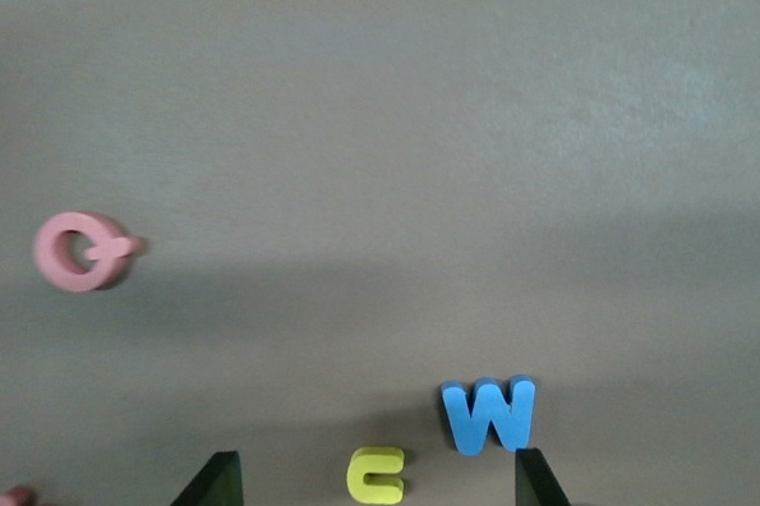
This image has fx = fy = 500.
Q: How far above or below the gripper's pointing line does the tiny yellow foam letter sit in the in-hand camera? Reply in plain English.
A: Approximately 33 mm down.
Q: How far to the left or right of where the gripper is pointing is the tiny yellow foam letter? Reply in plain English.
A: 4 mm left or so.
